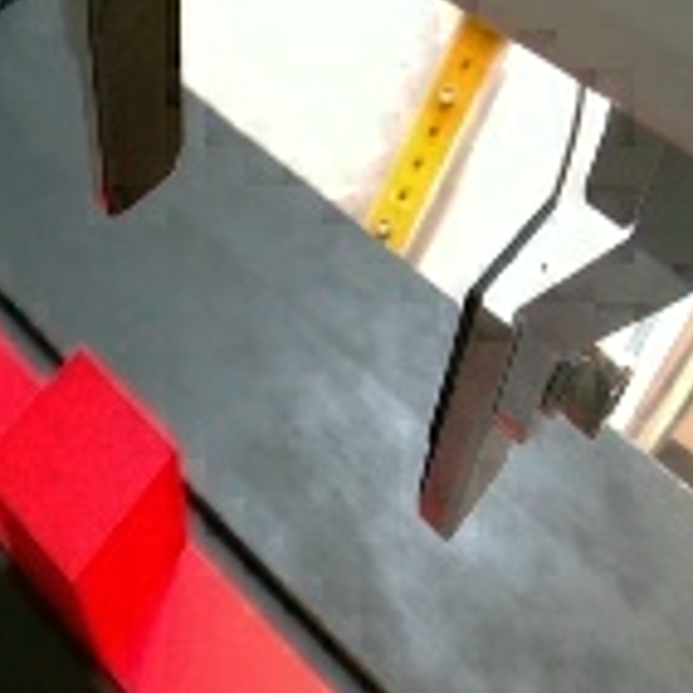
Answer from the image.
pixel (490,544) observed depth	42.3 cm
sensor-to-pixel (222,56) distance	65.9 cm
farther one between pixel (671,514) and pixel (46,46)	pixel (46,46)
